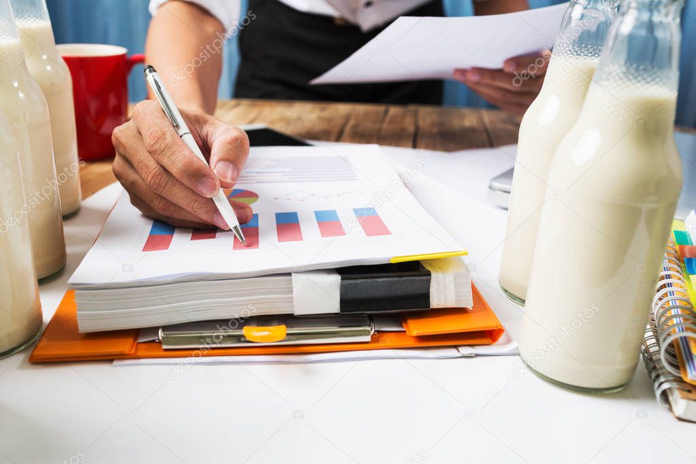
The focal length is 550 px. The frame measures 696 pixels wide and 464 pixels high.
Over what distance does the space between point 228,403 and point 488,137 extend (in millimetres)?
869

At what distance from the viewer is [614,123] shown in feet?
1.15

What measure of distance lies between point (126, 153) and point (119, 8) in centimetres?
174

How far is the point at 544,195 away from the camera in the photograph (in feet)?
1.45

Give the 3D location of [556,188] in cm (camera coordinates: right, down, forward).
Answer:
(14, -3, 38)

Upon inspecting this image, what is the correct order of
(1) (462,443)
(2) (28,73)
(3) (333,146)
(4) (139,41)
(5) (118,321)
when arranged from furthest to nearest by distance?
(4) (139,41)
(3) (333,146)
(2) (28,73)
(5) (118,321)
(1) (462,443)

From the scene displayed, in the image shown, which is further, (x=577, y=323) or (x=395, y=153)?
(x=395, y=153)

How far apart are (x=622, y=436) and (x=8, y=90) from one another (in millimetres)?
568

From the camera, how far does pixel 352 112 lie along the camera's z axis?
1.25m

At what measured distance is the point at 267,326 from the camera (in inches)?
17.4

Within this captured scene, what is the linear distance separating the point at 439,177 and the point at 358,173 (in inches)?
7.9

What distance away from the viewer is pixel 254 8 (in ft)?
4.65

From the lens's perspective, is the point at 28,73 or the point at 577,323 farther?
the point at 28,73

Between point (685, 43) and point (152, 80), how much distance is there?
5.46 ft

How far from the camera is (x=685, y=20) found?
1.63 m

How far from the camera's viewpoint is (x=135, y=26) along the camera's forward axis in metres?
2.04

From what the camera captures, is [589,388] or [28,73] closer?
[589,388]

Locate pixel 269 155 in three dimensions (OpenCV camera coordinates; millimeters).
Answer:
(-112, -108, 777)

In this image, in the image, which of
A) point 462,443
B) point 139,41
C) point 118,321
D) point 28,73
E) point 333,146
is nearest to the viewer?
point 462,443

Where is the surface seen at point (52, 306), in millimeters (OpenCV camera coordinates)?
(-265, 67, 491)

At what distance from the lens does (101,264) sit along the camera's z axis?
44 cm

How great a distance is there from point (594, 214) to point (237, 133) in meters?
0.36

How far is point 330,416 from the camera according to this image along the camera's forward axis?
38cm
